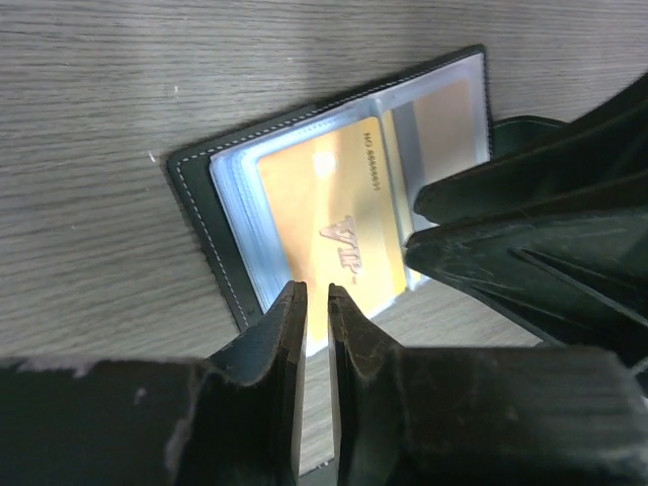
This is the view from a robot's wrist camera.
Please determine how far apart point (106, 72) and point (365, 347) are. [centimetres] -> 10.9
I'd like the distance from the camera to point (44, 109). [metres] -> 0.112
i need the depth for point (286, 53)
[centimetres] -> 14.3
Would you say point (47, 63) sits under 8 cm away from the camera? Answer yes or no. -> No.
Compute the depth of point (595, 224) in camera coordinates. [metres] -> 0.111
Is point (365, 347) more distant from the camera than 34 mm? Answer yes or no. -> Yes.
